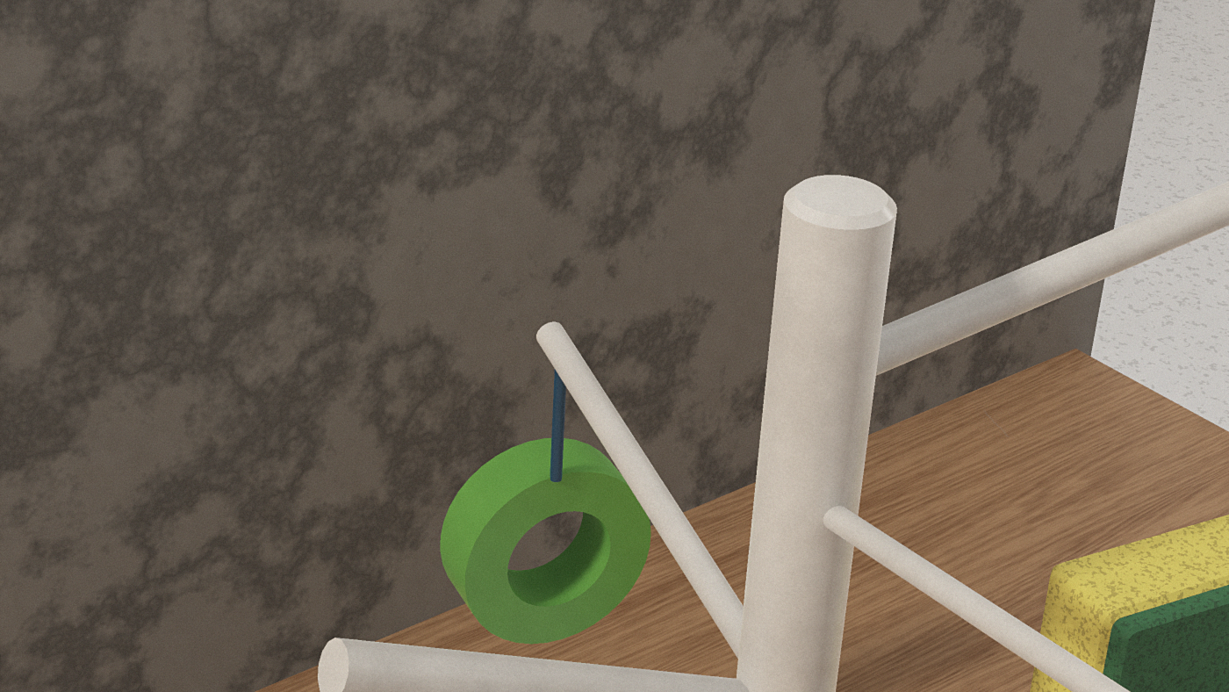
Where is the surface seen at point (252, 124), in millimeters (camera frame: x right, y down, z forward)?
(-105, -64, 650)

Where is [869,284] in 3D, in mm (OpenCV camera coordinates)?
(52, -13, 454)

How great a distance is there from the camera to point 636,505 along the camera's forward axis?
0.638 m

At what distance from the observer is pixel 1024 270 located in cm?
48.9

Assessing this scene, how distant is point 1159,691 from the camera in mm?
533

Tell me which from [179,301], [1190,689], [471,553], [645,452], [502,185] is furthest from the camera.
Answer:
[645,452]

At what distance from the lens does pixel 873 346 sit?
46.4cm

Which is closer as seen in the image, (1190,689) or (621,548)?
(1190,689)

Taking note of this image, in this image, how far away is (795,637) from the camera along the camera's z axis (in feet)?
1.625

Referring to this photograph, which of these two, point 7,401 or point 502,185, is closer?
point 7,401

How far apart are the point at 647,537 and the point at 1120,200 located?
7.021ft

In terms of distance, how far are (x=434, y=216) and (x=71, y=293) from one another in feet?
0.412

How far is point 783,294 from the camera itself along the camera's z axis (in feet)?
1.509

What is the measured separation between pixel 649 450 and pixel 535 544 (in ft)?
0.184

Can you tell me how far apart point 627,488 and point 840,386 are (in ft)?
0.583

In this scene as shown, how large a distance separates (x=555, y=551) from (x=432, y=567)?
5.7 cm

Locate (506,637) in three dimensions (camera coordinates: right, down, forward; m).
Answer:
(-0.031, 0.083, 0.640)

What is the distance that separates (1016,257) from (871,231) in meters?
0.492

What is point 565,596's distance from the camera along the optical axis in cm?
64.6

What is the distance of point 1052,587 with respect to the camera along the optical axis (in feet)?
1.770

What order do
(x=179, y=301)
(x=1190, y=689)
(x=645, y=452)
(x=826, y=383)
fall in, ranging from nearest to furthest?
(x=826, y=383), (x=1190, y=689), (x=179, y=301), (x=645, y=452)

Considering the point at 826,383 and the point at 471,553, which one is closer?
the point at 826,383

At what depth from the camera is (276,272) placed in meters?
0.679
